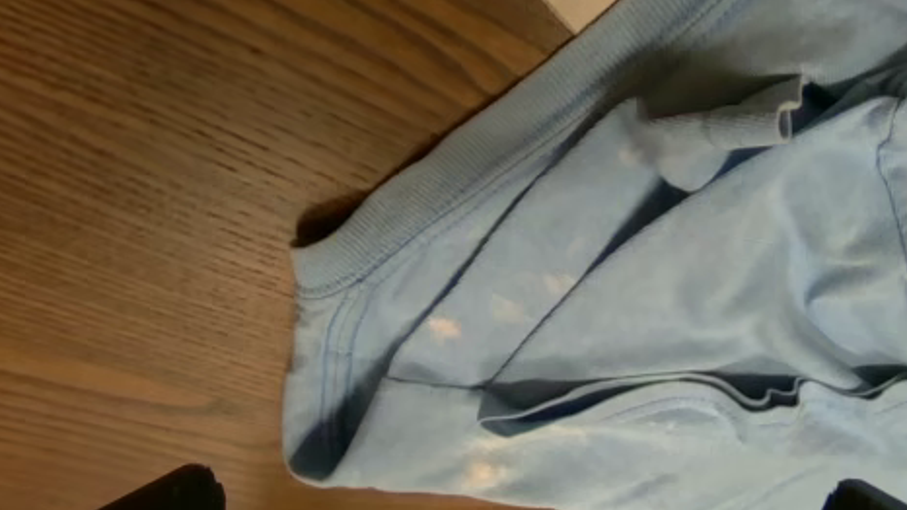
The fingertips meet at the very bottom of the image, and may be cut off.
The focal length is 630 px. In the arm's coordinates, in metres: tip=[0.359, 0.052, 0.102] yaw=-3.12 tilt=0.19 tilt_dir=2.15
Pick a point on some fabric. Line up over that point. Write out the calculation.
Fabric: pixel (746, 277)
Going straight down, the gripper lands at: (486, 175)
Error right in the image ~ 0.086 m
Error up in the image ~ -0.040 m
Image right, in the arm's axes = (cos(yaw), sin(yaw)) = (cos(-3.12), sin(-3.12)) = (-1.000, -0.022)
Image up, in the arm's axes = (-sin(yaw), cos(yaw)) = (0.022, -1.000)
Move = error right * image right + error up * image up = 0.086 * (-1.000, -0.022) + (-0.040) * (0.022, -1.000) = (-0.087, 0.038) m
New position = tip + move = (0.359, 0.052) + (-0.087, 0.038) = (0.272, 0.090) m
Length of the move = sqrt((-0.087)**2 + 0.038**2) = 0.095 m
Already lined up (within 0.02 m)? 0.095 >= 0.02, so no
